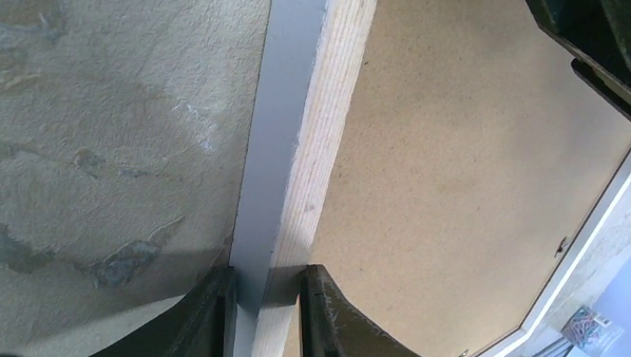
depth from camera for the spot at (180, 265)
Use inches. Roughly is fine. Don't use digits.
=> Five inches.
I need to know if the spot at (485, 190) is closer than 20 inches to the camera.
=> Yes.
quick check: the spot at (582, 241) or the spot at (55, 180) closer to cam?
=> The spot at (55, 180).
